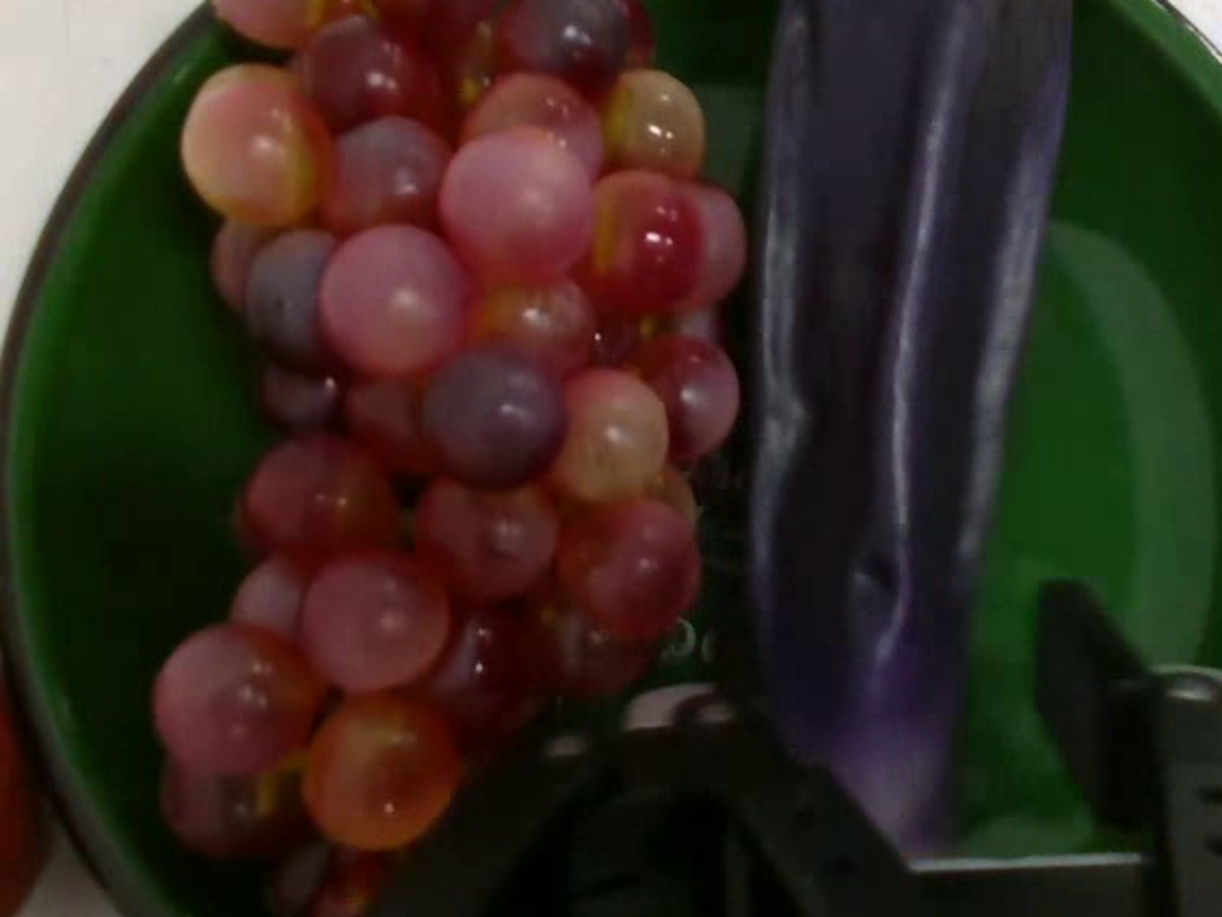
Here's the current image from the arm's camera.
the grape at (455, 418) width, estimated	1.9 cm
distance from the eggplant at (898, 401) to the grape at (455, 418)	6.3 cm
